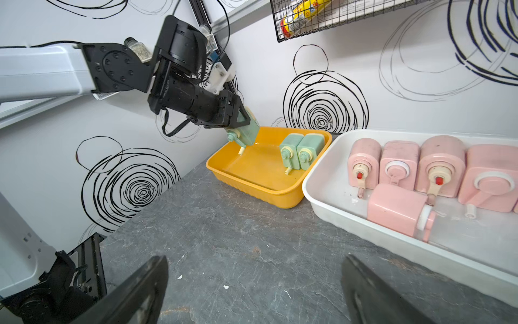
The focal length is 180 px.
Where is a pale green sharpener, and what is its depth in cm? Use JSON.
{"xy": [288, 145], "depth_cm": 49.0}
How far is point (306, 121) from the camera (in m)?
0.711
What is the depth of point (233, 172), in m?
0.626
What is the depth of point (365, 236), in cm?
29.5
